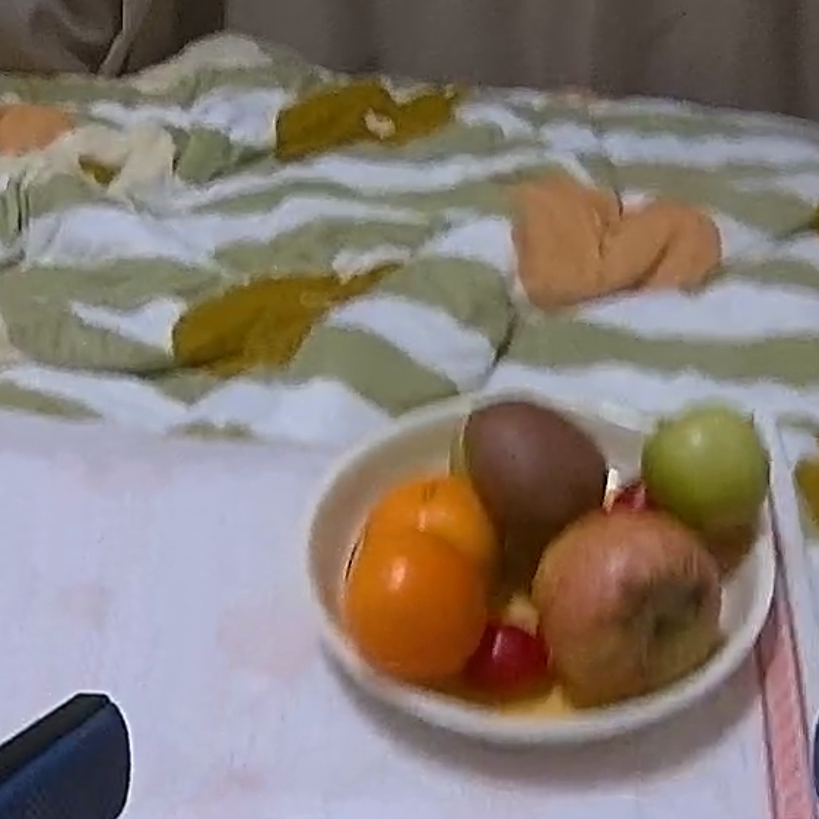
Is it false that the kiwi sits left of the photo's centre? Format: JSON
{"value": "yes"}
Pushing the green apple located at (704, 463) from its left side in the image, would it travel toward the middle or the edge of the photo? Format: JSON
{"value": "the edge"}
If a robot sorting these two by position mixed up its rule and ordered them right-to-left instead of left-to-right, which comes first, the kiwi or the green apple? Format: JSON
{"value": "the green apple"}
